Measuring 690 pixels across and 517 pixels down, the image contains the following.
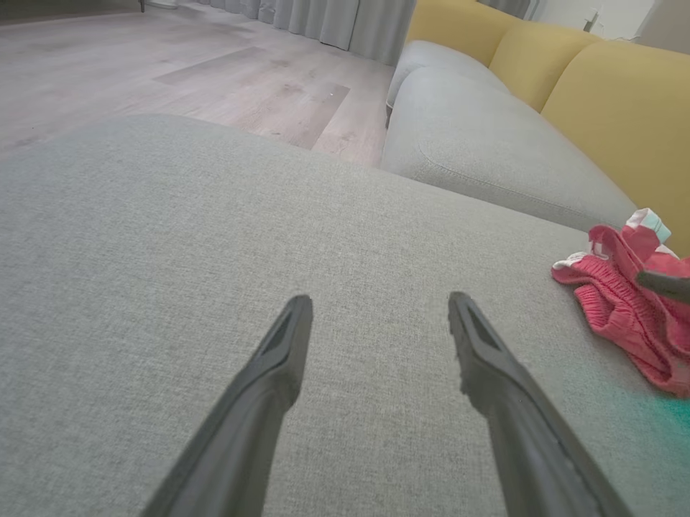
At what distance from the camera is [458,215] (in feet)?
1.246

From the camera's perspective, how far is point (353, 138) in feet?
5.226

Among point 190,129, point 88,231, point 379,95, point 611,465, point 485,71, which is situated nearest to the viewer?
point 611,465

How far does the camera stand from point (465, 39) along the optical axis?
8.168ft

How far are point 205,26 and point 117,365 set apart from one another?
123.96 inches

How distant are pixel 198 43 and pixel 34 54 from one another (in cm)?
94.8

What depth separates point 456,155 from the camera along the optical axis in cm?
66.1

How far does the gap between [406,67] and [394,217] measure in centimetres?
168.0

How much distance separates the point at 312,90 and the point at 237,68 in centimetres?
41.5

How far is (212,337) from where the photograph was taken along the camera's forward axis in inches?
7.86

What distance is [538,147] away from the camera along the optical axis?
2.587 ft

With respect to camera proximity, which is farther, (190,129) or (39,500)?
(190,129)

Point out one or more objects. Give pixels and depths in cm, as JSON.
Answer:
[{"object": "yellow backrest", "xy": [673, 143], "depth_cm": 74.3}]

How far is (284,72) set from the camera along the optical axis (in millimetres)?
2188

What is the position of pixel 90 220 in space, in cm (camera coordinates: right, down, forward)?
(-17.4, -2.6, 25.4)

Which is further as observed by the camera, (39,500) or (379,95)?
(379,95)

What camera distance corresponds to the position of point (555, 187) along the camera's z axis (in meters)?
0.654

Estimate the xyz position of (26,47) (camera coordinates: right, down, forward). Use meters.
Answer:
(-1.316, -0.875, 1.524)
